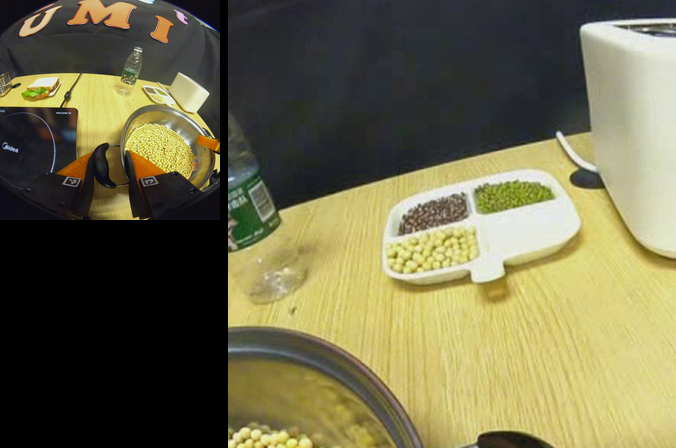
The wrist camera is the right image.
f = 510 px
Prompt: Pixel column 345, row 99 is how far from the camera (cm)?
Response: Somewhere near 61.4 cm.

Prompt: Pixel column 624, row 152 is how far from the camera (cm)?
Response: Somewhere near 30.7 cm.

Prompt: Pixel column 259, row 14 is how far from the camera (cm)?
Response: Somewhere near 53.7 cm.

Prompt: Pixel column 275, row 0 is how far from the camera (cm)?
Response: Somewhere near 53.2 cm.

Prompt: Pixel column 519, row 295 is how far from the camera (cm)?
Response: Somewhere near 31.5 cm.

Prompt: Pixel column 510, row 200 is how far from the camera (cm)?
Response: Somewhere near 40.8 cm.

